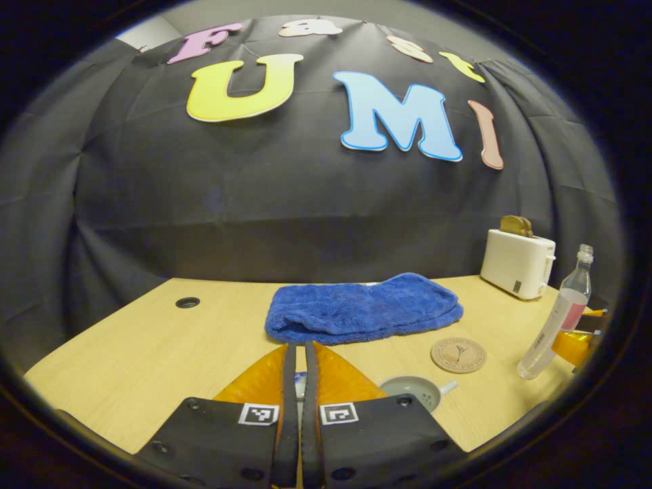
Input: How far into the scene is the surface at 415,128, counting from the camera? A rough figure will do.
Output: 0.53 m.
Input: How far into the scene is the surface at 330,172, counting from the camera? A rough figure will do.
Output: 0.54 m.
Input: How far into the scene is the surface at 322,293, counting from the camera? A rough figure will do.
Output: 0.45 m.
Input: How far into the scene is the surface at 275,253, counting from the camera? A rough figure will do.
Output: 0.56 m.
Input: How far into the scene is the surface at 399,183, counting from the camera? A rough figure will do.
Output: 0.56 m.
